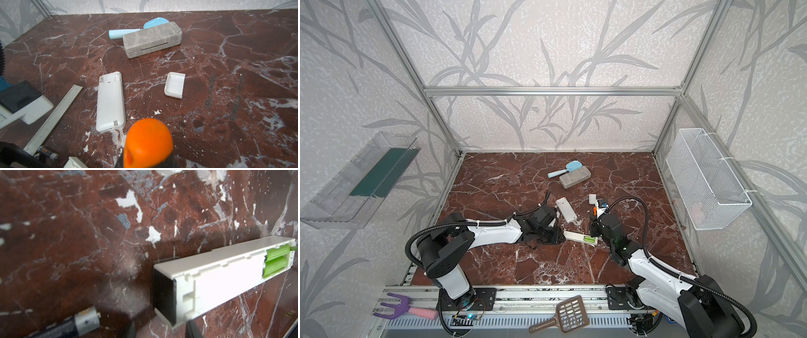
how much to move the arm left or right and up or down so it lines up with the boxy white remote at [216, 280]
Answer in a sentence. To line the gripper up with the boxy white remote at [216, 280], it should move 3.4cm right and 2.6cm up.
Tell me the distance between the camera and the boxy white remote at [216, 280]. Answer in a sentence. The boxy white remote at [216, 280] appears at a camera distance of 9.4cm.
